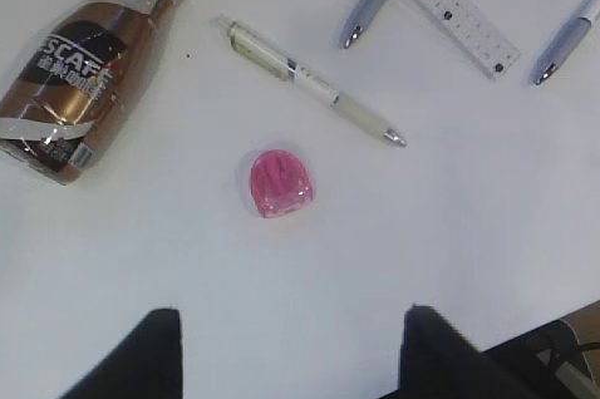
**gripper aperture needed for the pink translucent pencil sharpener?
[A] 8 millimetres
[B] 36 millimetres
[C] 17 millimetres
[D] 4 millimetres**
B

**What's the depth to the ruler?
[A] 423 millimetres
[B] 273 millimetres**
A

